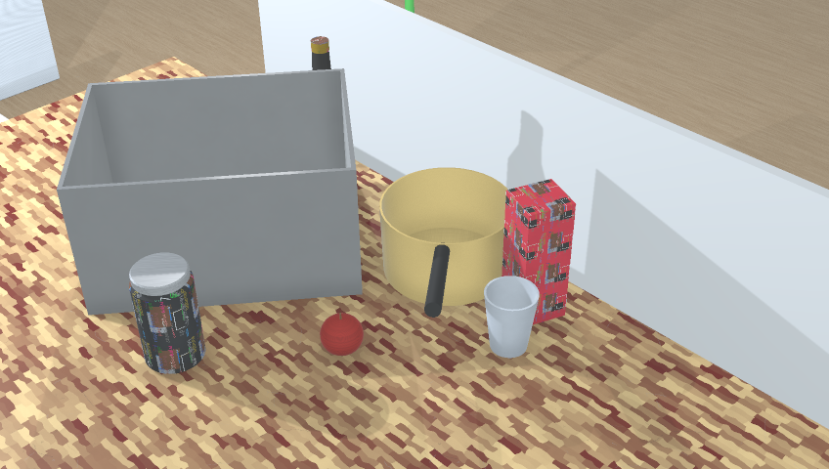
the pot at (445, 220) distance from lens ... 168 centimetres
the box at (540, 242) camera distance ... 141 centimetres
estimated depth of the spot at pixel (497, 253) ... 151 centimetres
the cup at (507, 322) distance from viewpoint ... 140 centimetres
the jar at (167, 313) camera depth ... 136 centimetres
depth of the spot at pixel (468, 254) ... 148 centimetres
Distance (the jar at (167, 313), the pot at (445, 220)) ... 51 centimetres
